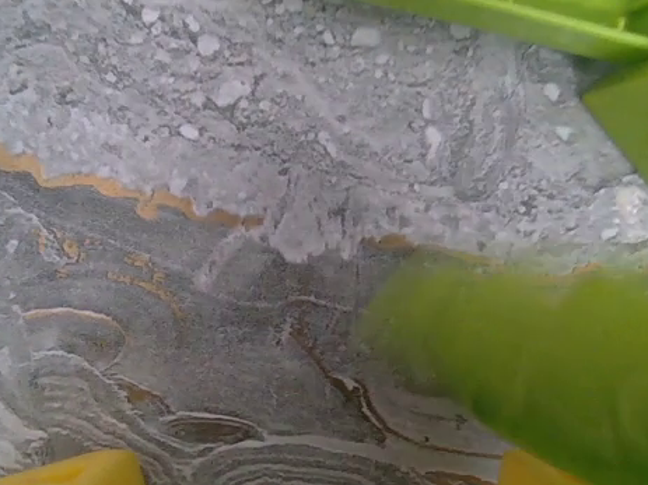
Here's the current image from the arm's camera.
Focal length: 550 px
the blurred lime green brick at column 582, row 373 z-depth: 9.4 centimetres
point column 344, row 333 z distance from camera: 9.2 centimetres
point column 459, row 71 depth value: 9.0 centimetres
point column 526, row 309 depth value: 9.4 centimetres
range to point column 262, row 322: 9.0 centimetres
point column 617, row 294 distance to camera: 9.5 centimetres
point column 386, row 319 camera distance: 9.2 centimetres
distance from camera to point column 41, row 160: 8.4 centimetres
